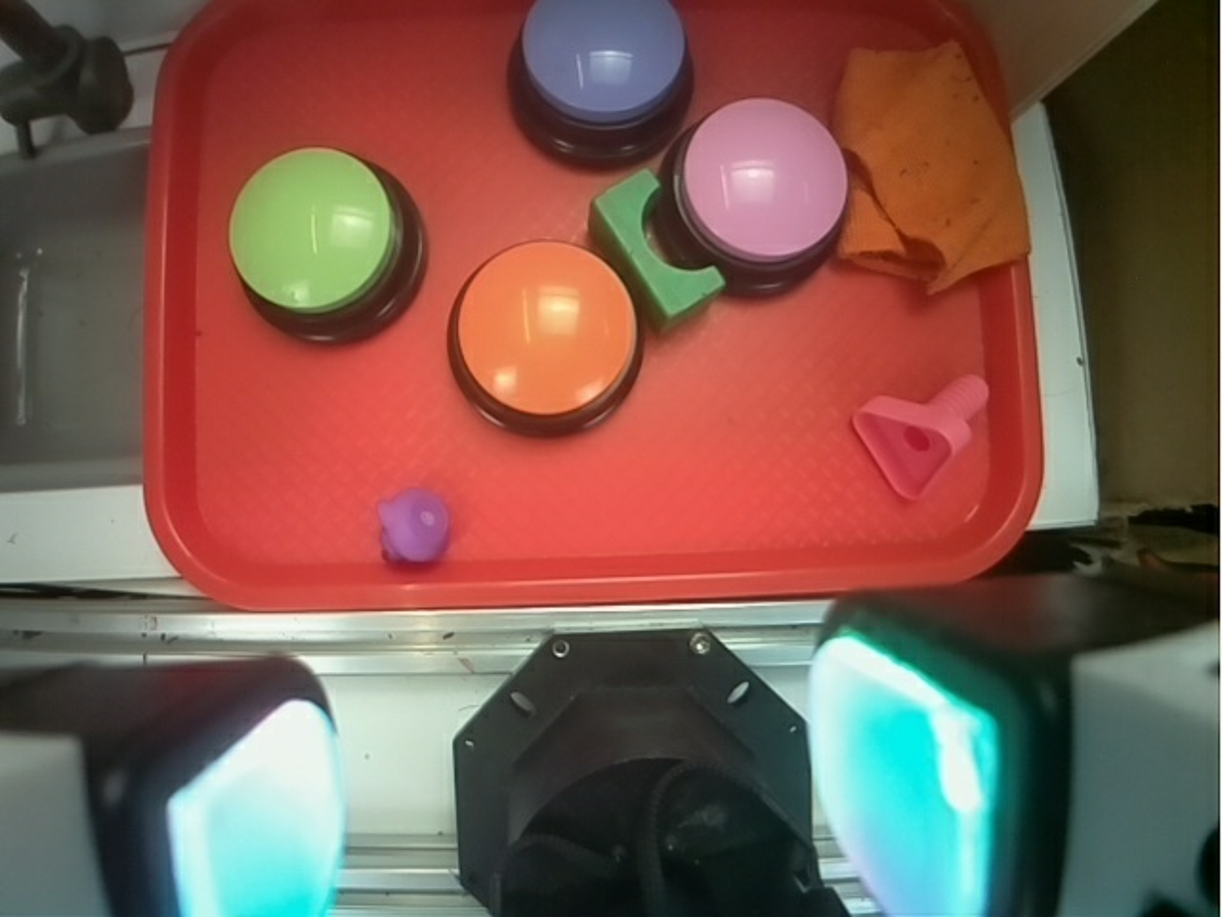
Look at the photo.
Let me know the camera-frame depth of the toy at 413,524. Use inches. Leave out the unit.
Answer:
10
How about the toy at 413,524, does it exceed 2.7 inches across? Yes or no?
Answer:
no
